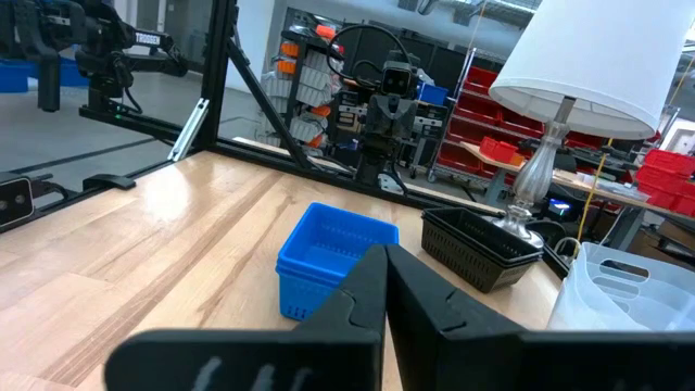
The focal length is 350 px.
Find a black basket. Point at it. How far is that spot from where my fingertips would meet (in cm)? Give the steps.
Where the fingertips would meet: at (383, 256), depth ≈ 10.9 cm
Black basket: at (479, 250), depth ≈ 47.4 cm
Ahead = object depth − fingertip depth = 47.4 − 10.9 = 36.5 cm
Right of the fingertips ≈ 16.5 cm
Down from the fingertips ≈ 5.4 cm
Distance = √(ahead² + right² + down²) = √(36.5² + 16.5² + 5.4²) = 40.4 cm
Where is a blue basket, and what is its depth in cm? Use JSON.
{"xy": [333, 235], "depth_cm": 44.8}
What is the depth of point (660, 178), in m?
2.299
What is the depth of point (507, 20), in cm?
420.6
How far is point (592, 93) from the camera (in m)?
0.473
